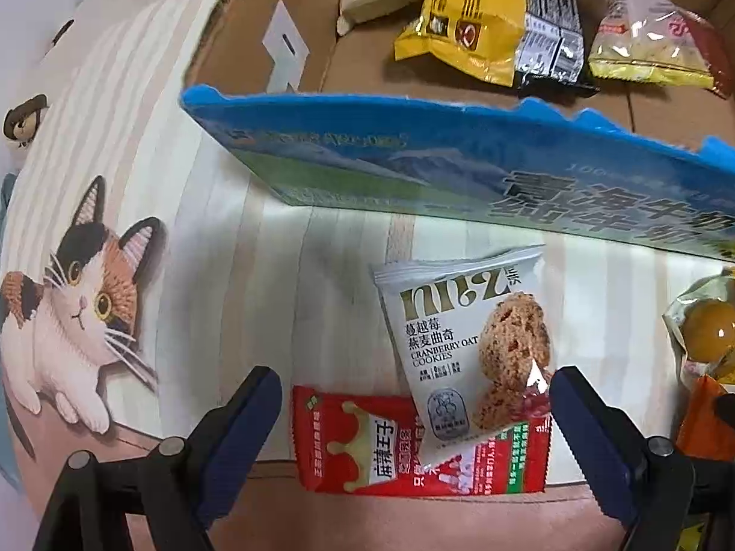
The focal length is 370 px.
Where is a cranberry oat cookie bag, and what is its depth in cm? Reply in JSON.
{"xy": [465, 322], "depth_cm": 18.0}
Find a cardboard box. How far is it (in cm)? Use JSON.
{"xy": [649, 165], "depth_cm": 8.8}
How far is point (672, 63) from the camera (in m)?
0.159
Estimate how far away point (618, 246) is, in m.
0.185
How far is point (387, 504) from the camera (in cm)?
16.9
